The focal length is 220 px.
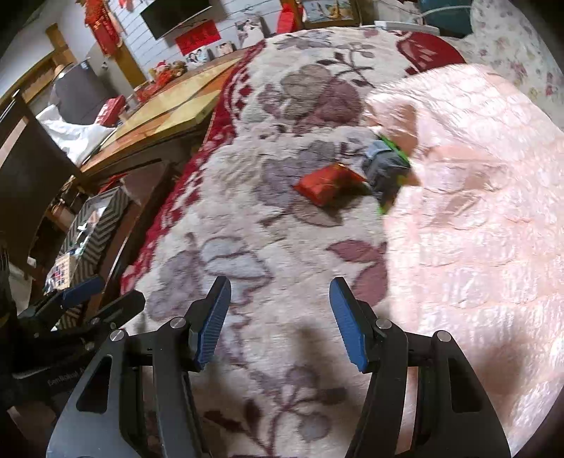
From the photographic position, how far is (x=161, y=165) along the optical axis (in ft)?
1.186

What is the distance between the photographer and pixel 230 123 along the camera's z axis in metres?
0.374

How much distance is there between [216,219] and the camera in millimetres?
240

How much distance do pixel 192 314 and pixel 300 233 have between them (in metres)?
0.137

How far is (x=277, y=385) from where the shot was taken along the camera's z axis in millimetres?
135

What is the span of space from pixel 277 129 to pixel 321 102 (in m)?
0.086

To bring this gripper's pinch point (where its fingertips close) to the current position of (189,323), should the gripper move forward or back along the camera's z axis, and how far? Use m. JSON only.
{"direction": "back", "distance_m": 0.053}

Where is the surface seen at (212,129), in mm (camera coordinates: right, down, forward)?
(-137, -207, 395)

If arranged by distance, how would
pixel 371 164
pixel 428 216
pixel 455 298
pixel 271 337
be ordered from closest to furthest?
pixel 455 298 < pixel 428 216 < pixel 271 337 < pixel 371 164

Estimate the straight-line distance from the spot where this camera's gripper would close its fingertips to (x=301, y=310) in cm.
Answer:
4.6

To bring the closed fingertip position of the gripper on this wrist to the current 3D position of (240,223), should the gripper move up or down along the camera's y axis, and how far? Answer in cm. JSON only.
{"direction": "up", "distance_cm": 4.4}

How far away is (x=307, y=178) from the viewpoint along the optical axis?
0.707ft

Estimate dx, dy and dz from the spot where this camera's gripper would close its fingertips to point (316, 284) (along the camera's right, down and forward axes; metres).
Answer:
(0.029, 0.008, 0.045)

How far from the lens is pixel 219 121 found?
0.386 metres

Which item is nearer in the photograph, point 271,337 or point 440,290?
point 440,290

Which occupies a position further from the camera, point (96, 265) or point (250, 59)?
point (250, 59)

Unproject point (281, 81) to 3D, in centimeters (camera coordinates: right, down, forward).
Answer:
(0.4, -25.4, 30.7)

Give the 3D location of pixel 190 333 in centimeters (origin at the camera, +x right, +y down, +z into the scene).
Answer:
(-3.4, 3.9, 7.2)

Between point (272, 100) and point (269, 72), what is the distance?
6.7 centimetres

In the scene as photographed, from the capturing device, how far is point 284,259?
0.629 ft

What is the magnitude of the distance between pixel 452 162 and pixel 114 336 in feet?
0.648

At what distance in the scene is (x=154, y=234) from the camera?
0.276m

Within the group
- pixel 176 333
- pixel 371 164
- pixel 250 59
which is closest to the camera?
pixel 176 333

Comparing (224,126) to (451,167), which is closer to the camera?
(451,167)

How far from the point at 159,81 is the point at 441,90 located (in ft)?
8.022

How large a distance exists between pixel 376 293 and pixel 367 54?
362 millimetres

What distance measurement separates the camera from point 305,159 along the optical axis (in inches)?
10.05
